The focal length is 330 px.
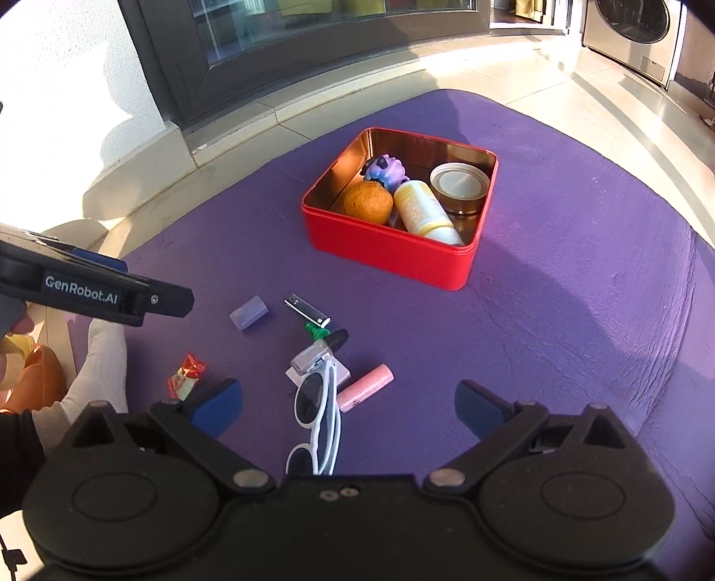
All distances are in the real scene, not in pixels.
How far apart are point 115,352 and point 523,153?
24.97 inches

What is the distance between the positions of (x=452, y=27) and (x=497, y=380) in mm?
1148

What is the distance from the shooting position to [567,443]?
0.207 ft

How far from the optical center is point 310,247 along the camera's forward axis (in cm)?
38.4

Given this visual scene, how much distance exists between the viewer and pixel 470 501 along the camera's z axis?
53mm

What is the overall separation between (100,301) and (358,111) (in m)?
0.647

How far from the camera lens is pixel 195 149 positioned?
53.8 cm

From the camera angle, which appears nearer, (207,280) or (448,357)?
(448,357)

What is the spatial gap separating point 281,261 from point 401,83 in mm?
632

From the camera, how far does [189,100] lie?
1.736 feet

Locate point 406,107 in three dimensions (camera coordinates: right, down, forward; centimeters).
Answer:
(10.8, -38.7, 56.5)

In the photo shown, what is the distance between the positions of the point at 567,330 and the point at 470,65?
2.998ft

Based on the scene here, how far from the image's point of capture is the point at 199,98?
542 mm

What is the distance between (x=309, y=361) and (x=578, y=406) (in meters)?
0.250

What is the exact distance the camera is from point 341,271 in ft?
1.177

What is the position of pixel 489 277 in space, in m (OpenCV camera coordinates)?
(0.147, -0.030, 0.334)

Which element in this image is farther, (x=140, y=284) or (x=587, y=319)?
(x=587, y=319)

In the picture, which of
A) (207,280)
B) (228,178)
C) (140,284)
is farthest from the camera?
(228,178)

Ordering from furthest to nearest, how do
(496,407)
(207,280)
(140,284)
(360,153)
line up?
(360,153)
(207,280)
(140,284)
(496,407)

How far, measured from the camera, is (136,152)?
0.459 meters

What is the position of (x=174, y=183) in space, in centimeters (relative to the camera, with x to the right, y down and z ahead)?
(-34.2, -23.4, 54.8)

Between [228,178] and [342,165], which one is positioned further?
[228,178]

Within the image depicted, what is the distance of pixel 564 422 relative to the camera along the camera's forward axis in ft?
0.238
